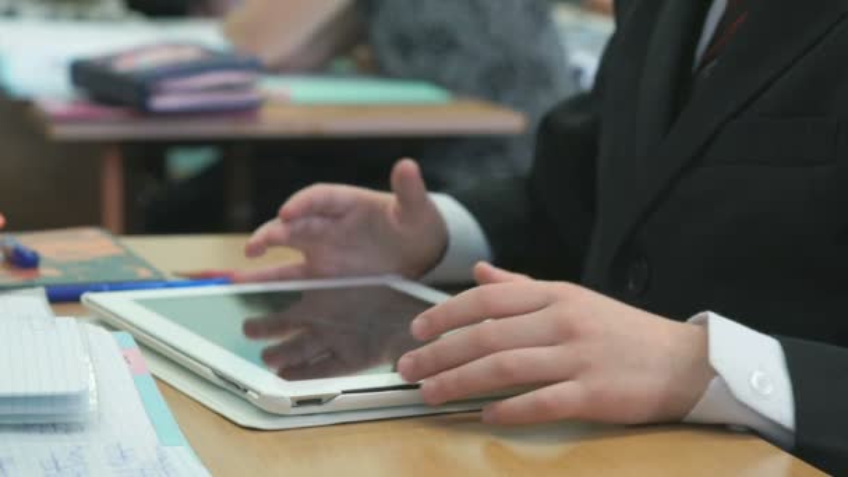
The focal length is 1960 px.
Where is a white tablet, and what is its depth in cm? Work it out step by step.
Pixel: (283, 338)
Opposite edges: (82, 299), (417, 346)
Span in the image = √((417 − 82)² + (346 − 299)²) = 338 px
True span ≈ 19.3 cm
Depth = focal length × true span / span in the image = 1960 × 19.3 / 338 = 111.9 cm
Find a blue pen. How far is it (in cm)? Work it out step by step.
Pixel: (122, 286)
Opposite edges: (48, 293), (230, 281)
Span in the image = √((230 − 48)² + (293 − 281)²) = 182 px
True span ≈ 11.5 cm
Depth = focal length × true span / span in the image = 1960 × 11.5 / 182 = 123.8 cm
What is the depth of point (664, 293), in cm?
127.1
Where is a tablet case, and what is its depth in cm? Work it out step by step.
Pixel: (267, 419)
Opposite edges: (152, 371), (479, 407)
Span in the image = √((479 − 152)² + (407 − 371)²) = 329 px
True span ≈ 17.7 cm
Depth = focal length × true span / span in the image = 1960 × 17.7 / 329 = 105.4 cm
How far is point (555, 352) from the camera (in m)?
1.056
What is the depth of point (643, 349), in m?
1.071
